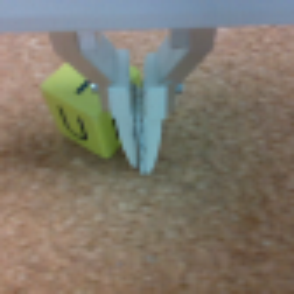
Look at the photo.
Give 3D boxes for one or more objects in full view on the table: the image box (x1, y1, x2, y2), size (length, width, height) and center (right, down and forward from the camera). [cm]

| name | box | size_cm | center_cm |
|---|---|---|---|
| yellow letter cube | [42, 63, 119, 158] | [3.3, 1.6, 4.0] | [-2.9, -1.3, 17.7] |

